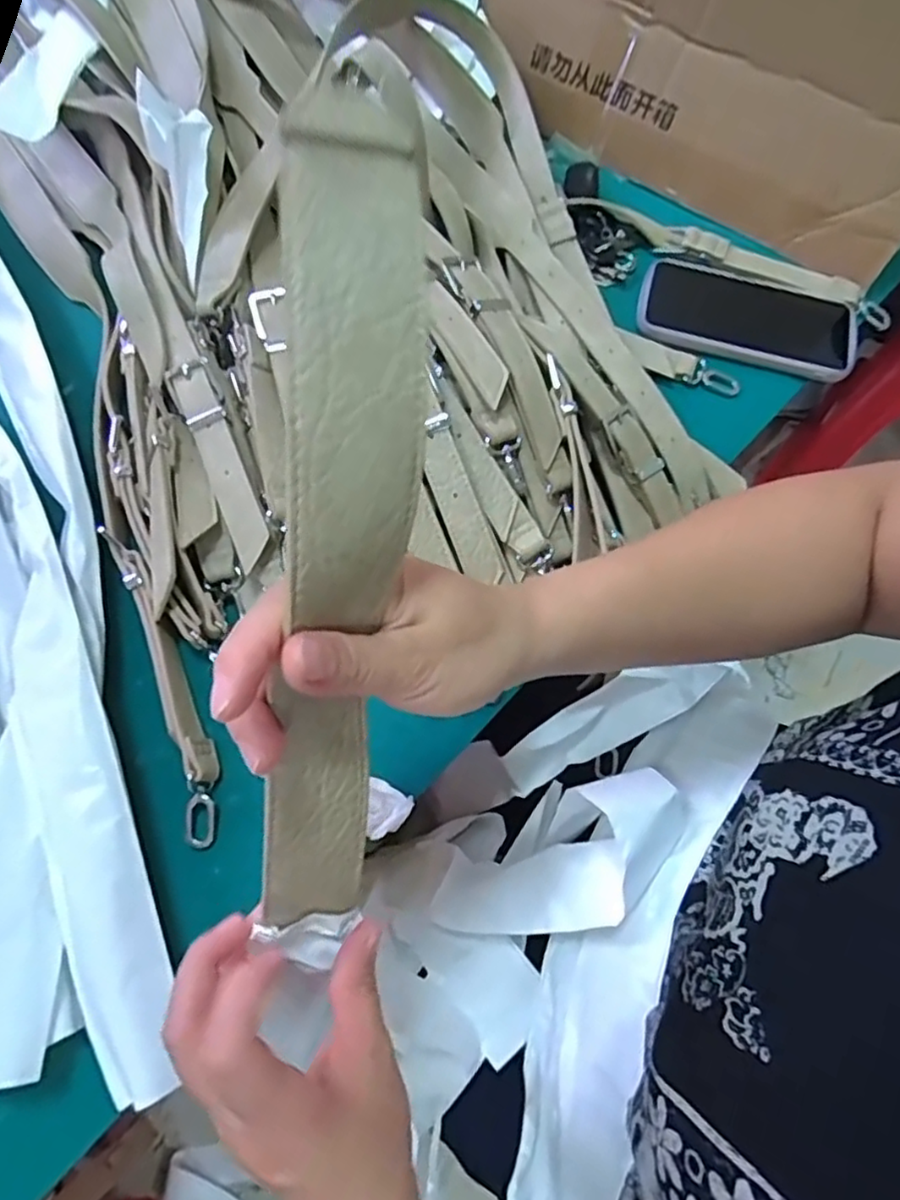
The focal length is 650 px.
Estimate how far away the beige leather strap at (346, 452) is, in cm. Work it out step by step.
Opposite edges: (357, 89), (335, 915)
True size ≈ 27.0 cm
Size in the image = sqrt((357 - 335)^2 + (915 - 89)^2) = 826 px
Depth = focal length * true size / size in the image = 650 * 27.0 / 826 = 21.2 cm
